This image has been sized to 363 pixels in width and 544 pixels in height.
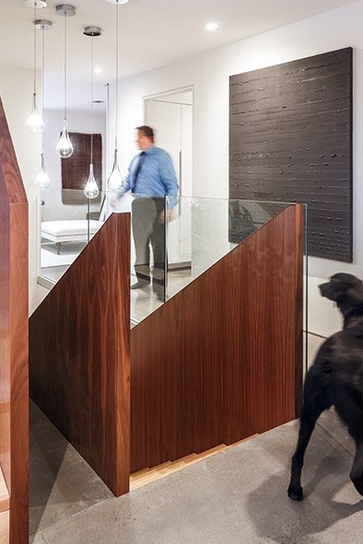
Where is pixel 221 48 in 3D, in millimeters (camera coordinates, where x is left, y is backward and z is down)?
(-378, -4871, -2111)

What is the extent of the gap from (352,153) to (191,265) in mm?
1656

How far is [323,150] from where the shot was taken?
12.8 ft

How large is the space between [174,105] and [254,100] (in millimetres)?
2024

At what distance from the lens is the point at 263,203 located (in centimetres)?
254

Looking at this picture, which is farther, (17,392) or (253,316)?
(253,316)

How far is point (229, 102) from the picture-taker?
4.80 m

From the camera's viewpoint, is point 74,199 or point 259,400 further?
point 74,199

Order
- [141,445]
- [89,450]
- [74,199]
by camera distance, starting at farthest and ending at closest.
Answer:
[74,199] → [141,445] → [89,450]

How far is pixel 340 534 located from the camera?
1.63 m

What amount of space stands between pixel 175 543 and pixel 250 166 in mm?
3585

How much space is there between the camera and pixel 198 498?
178 centimetres

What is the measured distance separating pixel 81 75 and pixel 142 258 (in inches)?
175

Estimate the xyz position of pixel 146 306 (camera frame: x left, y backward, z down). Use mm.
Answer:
(188, -2825, 185)

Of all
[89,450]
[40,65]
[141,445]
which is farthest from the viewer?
[40,65]

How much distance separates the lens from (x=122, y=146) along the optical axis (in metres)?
6.65

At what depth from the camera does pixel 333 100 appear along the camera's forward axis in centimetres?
377

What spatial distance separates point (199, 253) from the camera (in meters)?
2.83

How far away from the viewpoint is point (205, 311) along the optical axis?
2802 mm

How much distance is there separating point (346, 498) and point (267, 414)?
0.83 meters

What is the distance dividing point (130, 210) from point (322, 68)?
195 cm

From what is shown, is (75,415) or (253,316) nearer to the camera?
(75,415)

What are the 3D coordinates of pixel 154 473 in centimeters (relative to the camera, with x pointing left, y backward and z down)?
(14, -260, 100)
